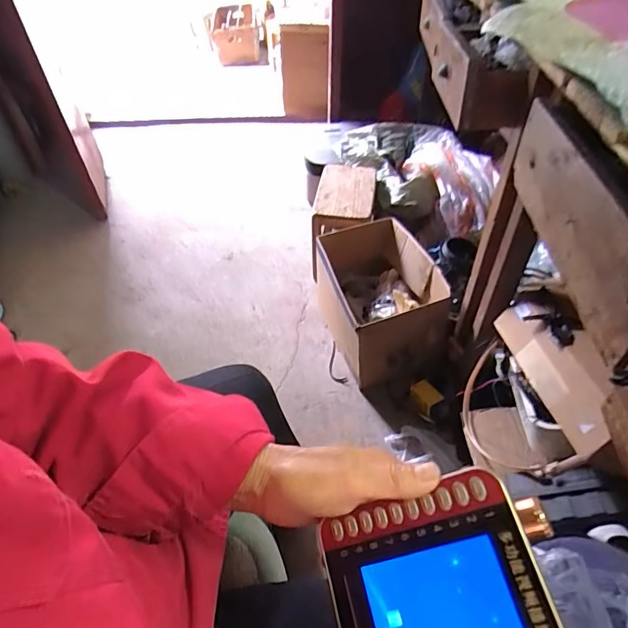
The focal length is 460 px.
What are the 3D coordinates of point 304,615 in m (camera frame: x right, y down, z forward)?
(-0.009, 0.275, 0.416)

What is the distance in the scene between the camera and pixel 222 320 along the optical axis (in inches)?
55.07

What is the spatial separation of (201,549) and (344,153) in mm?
1457

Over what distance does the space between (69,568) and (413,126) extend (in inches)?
64.39

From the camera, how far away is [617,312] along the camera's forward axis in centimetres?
46.7

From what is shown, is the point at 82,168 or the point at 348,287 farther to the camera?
the point at 82,168

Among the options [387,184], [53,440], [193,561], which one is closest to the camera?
[53,440]

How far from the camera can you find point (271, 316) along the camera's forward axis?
1409 mm

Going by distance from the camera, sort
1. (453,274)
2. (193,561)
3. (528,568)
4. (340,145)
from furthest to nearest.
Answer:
(340,145)
(453,274)
(193,561)
(528,568)

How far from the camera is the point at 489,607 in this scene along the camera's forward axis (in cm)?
25.7

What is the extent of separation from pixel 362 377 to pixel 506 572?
2.945 feet

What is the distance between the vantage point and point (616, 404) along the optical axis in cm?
42.5

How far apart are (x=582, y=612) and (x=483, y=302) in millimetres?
586

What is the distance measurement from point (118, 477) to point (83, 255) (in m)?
1.645

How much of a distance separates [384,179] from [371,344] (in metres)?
0.648

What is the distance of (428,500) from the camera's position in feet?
0.939

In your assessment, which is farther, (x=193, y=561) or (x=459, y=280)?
(x=459, y=280)

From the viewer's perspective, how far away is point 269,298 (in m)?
1.468

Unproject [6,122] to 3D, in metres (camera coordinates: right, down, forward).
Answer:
(-1.131, -0.703, 1.677)

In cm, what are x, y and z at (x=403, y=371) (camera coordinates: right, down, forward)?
(23.3, 15.0, 118.7)

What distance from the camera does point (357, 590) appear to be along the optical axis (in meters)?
0.294

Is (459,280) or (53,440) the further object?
(459,280)

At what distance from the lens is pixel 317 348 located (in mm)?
1307
